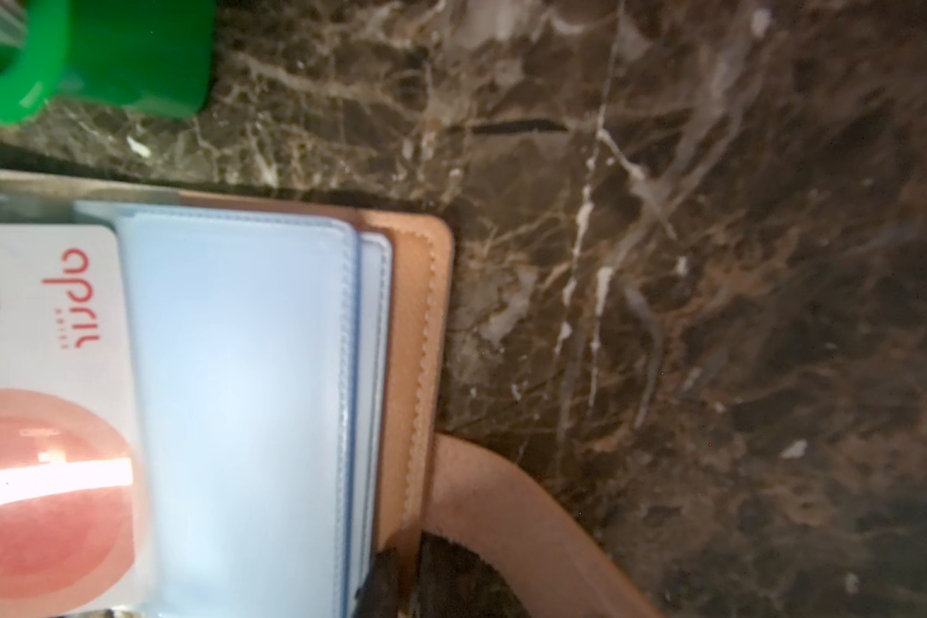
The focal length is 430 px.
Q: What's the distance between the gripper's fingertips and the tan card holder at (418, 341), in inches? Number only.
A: 1.9
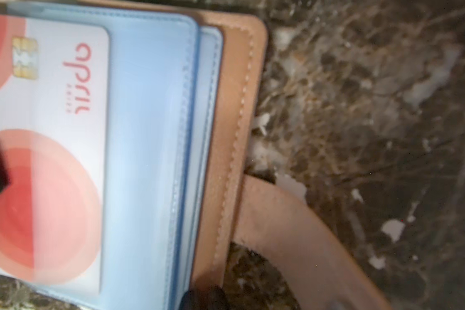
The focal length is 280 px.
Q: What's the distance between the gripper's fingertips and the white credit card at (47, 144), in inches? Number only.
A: 2.7
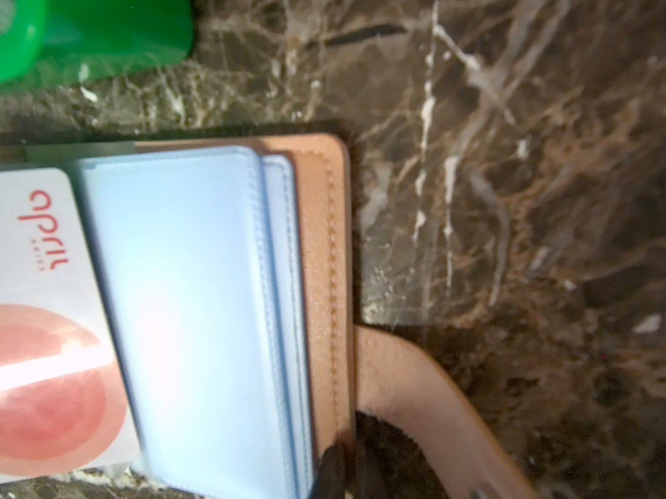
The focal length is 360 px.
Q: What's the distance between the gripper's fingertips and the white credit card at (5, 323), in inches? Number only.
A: 3.7
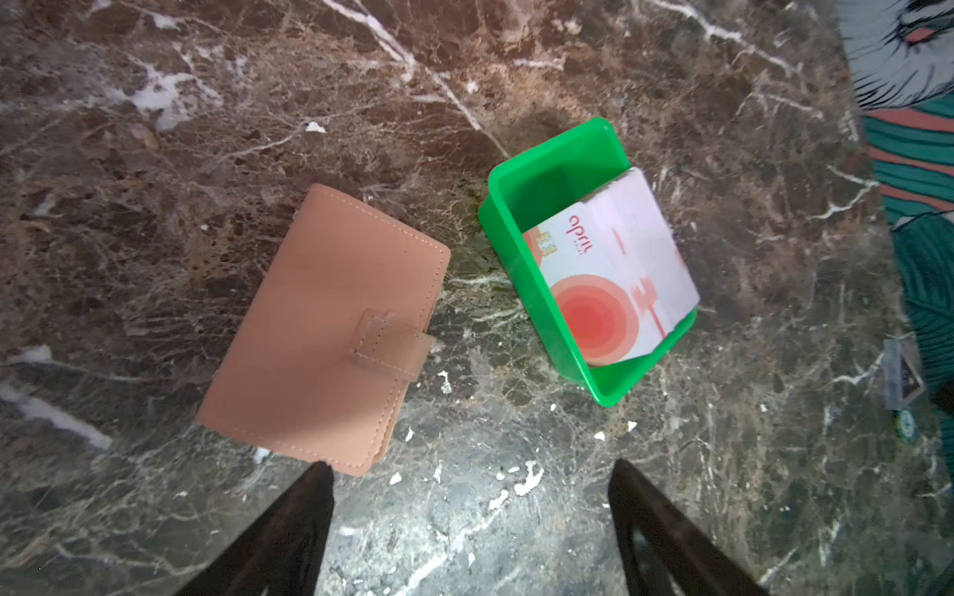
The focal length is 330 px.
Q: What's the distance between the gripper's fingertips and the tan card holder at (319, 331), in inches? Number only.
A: 3.4
